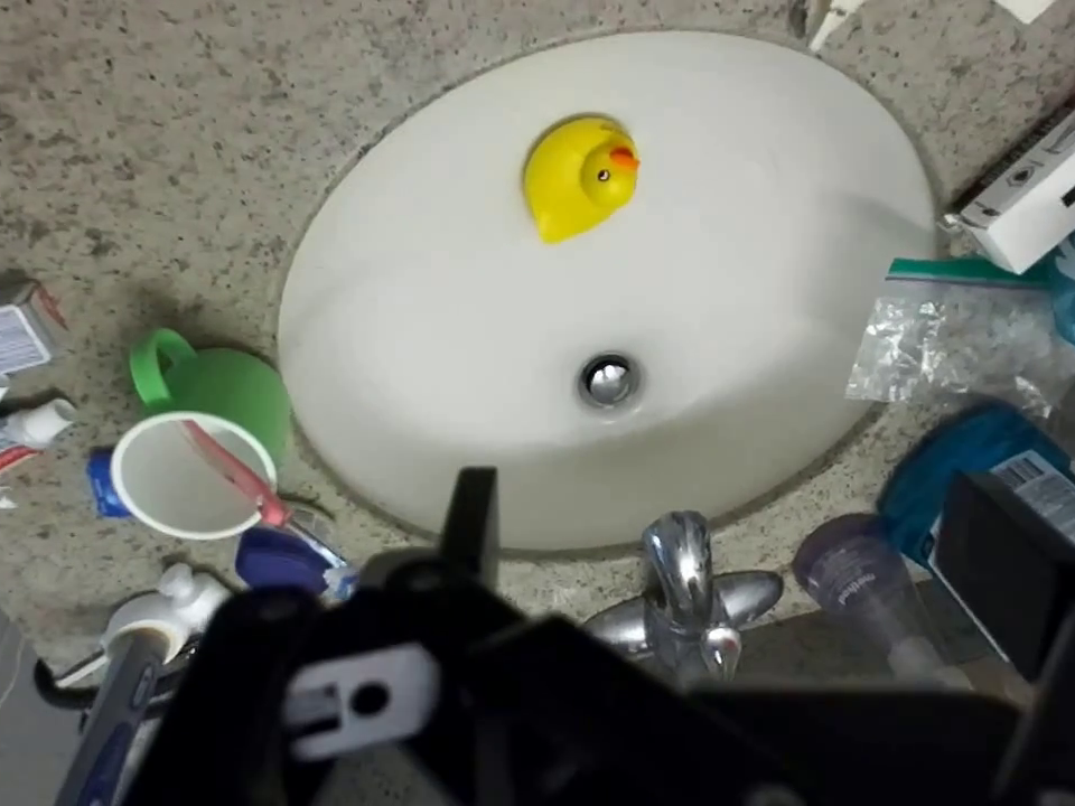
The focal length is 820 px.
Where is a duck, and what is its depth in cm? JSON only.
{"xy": [569, 184], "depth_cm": 46.9}
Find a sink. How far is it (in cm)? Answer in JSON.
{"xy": [445, 324], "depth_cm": 51.1}
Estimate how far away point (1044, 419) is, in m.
0.588
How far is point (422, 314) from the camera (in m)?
0.503
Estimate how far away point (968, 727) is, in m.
0.090
